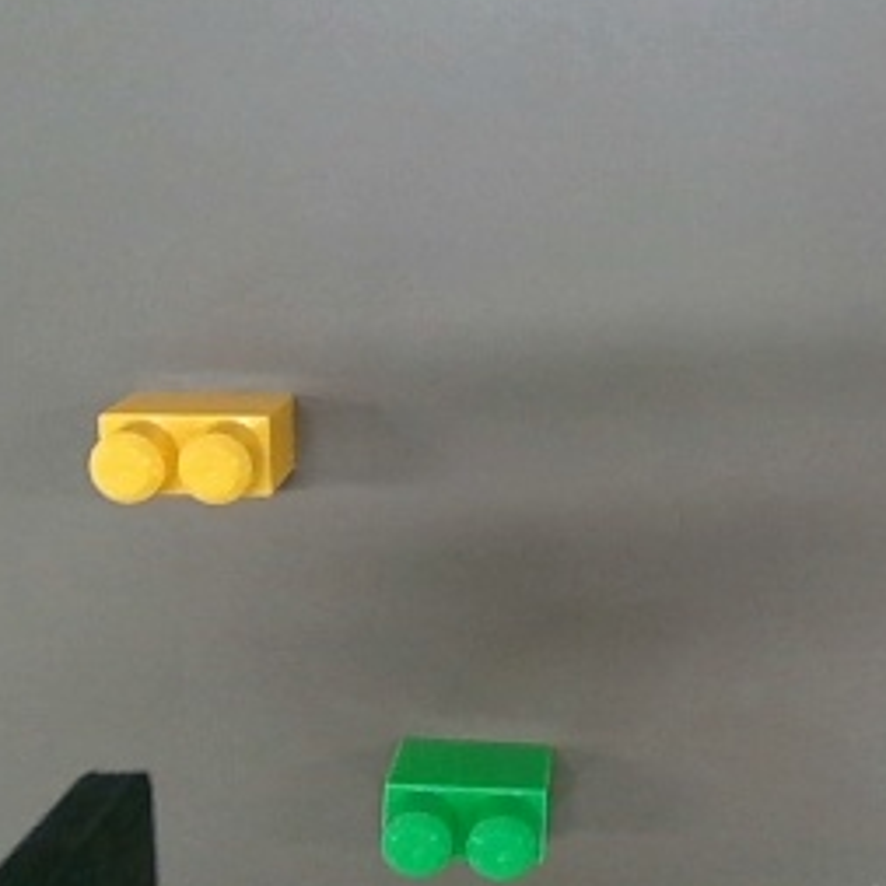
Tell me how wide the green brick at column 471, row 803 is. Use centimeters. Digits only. 4.3
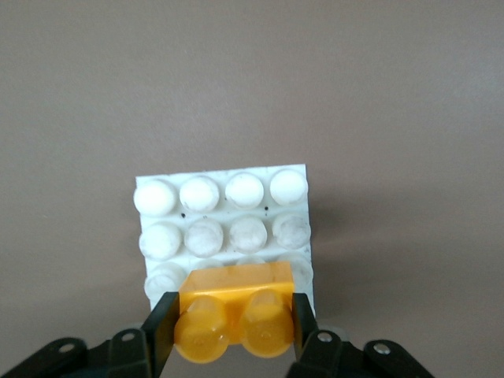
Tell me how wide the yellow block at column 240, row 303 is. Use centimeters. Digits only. 5.2
